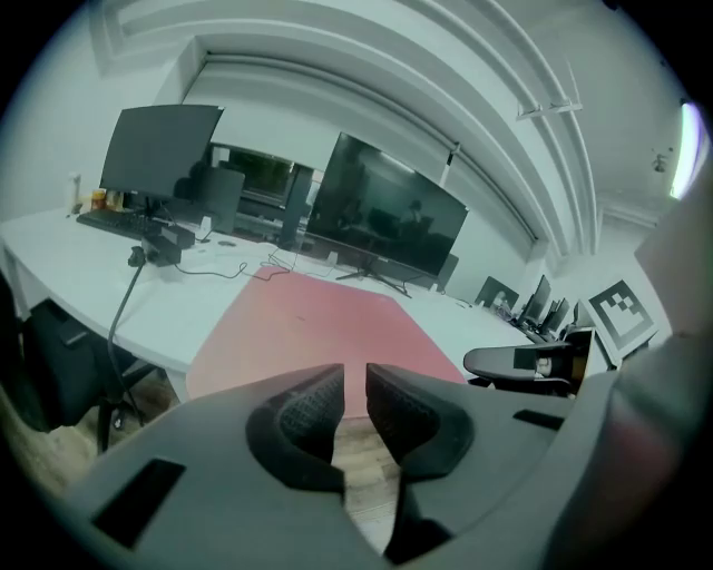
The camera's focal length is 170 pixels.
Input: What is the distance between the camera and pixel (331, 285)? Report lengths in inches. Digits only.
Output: 19.6
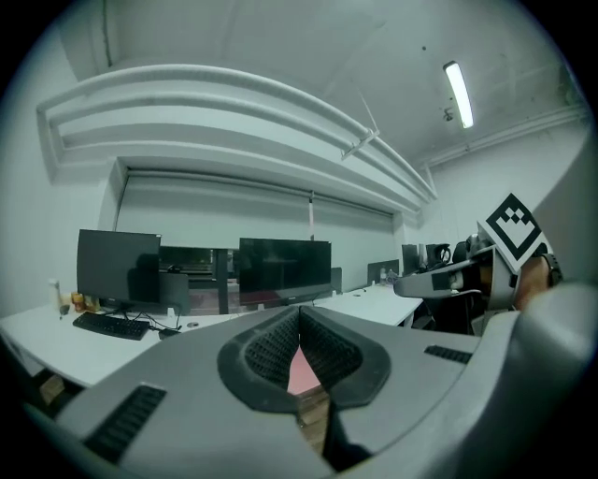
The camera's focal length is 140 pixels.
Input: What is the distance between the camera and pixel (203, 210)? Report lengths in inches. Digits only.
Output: 39.3
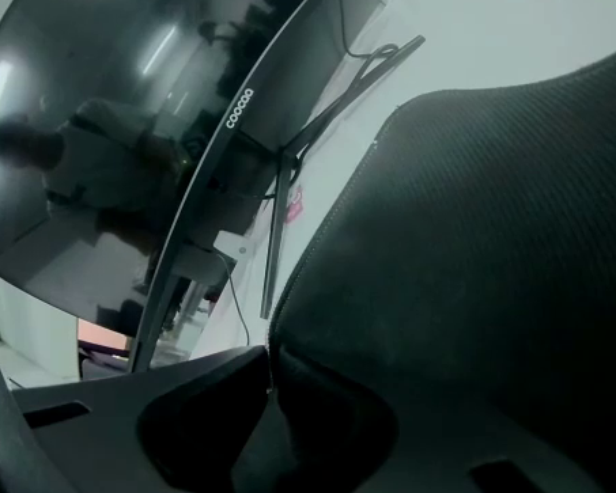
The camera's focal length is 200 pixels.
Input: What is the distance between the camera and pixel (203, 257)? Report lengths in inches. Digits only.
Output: 12.6
